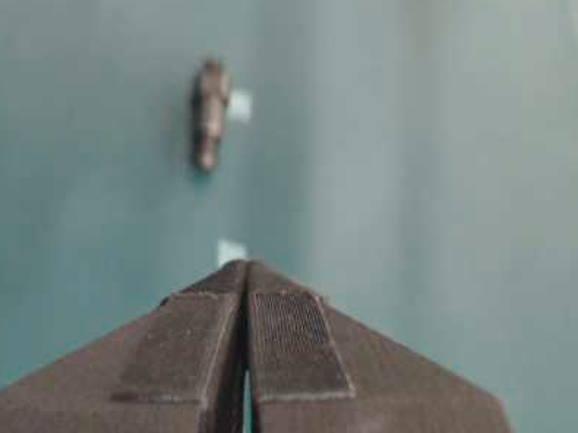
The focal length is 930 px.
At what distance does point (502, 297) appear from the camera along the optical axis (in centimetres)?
43.2

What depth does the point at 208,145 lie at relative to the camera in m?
0.45

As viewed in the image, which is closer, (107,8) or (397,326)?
(397,326)

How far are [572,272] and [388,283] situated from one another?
91mm

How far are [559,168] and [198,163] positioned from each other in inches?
7.25

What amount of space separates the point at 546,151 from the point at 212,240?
0.18 meters

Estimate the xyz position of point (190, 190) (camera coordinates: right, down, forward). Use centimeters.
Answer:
(-4.6, -1.2, 43.8)

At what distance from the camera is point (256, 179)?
44.7 centimetres

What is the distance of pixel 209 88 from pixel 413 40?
121mm

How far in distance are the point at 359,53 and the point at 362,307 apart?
0.503ft

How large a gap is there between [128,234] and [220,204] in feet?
0.15

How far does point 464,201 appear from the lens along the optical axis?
0.46 metres

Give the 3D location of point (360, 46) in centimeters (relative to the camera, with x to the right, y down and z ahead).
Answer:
(3.9, -9.2, 50.5)

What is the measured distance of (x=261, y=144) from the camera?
459mm

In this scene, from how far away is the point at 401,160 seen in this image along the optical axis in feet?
1.53

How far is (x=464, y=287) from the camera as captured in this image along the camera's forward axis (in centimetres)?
43.2

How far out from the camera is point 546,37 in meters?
0.53

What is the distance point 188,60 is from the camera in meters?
0.48

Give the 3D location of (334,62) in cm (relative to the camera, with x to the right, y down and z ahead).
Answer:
(2.4, -8.2, 49.6)

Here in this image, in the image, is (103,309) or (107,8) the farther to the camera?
(107,8)
